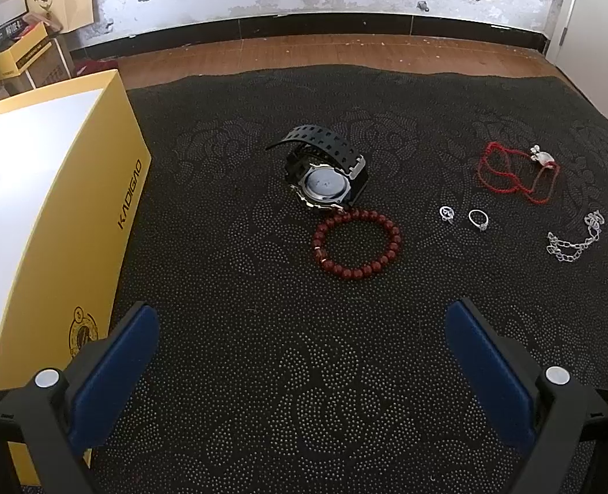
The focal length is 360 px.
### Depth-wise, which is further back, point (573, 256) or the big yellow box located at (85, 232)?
Point (573, 256).

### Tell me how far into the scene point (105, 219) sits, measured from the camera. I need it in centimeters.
23.5 cm.

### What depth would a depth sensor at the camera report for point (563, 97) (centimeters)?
40.2 cm.

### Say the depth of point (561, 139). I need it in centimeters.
34.8 cm.

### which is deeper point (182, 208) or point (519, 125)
Point (519, 125).

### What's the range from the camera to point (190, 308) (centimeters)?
24.8 cm.

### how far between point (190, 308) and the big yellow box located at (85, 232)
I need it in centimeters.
9.3 cm.

